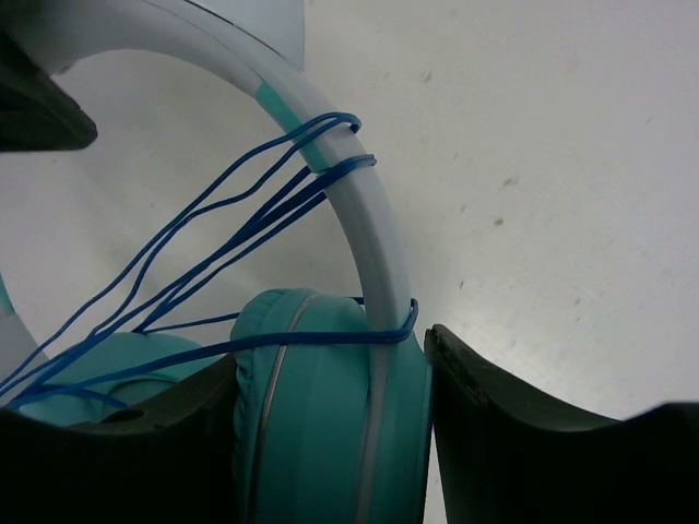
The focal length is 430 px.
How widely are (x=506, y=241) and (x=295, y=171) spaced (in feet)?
0.480

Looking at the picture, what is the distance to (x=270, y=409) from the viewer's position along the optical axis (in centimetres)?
9.3

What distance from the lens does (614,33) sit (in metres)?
0.268

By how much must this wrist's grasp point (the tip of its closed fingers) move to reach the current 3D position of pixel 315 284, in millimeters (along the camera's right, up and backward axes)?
(-25, 10, -140)

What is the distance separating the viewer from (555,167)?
271 mm

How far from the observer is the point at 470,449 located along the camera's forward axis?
91mm

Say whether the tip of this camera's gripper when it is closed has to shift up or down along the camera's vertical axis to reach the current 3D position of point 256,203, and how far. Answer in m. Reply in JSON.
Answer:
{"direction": "up", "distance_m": 0.065}

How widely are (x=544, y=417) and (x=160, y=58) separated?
0.339m

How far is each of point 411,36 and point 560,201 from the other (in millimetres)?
146

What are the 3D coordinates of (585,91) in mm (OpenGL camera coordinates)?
(147, 110, -270)

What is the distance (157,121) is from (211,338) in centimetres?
15.9

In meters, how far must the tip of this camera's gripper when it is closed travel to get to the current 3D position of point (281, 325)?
0.042

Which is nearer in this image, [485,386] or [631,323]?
[485,386]

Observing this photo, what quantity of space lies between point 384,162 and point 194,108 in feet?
0.460

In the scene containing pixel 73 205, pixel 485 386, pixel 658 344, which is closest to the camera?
pixel 485 386

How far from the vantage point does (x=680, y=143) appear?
0.263 m

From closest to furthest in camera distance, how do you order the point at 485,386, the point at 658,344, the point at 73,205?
the point at 485,386 < the point at 658,344 < the point at 73,205

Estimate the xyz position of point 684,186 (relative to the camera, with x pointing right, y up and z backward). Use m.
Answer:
(0.203, 0.049, -0.262)

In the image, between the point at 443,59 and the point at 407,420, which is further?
the point at 443,59

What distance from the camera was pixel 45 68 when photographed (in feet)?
0.471

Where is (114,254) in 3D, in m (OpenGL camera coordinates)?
(-0.174, 0.007, -0.308)

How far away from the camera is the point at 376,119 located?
28.5 centimetres

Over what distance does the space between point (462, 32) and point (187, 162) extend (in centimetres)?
20.6

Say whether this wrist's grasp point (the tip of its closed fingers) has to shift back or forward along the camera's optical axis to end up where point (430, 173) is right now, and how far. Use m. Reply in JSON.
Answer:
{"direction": "forward", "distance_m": 0.132}

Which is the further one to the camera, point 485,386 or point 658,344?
point 658,344

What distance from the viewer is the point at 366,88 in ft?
0.939

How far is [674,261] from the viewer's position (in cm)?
26.2
